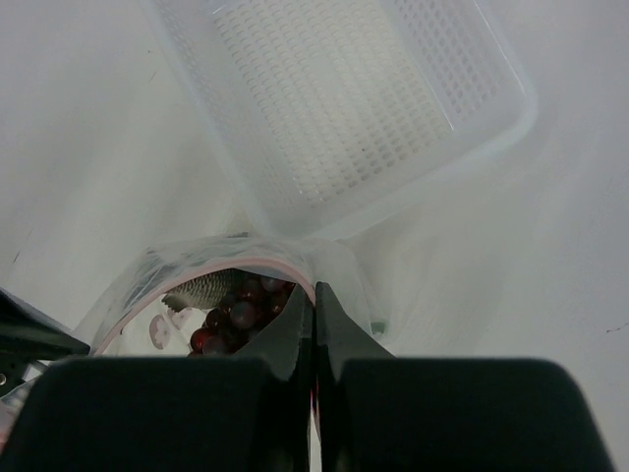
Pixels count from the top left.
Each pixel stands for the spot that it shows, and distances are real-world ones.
The estimated distance from point (50, 267) to point (138, 242) is 11.6 cm.
The estimated distance from point (107, 196) to point (16, 96) is 17.5 cm.
The estimated distance from point (42, 227) to point (401, 225) is 42.9 cm.
The camera depth at point (138, 242) is 45.2 cm.
Judging by eye, point (42, 227) is 46.3 cm from the camera.
From the viewpoint of this photo, point (155, 451) is 3.0 cm away.
Judging by eye, point (50, 267) is 46.1 cm from the camera.
From the viewpoint of this photo, point (401, 225) is 42.5 cm away.
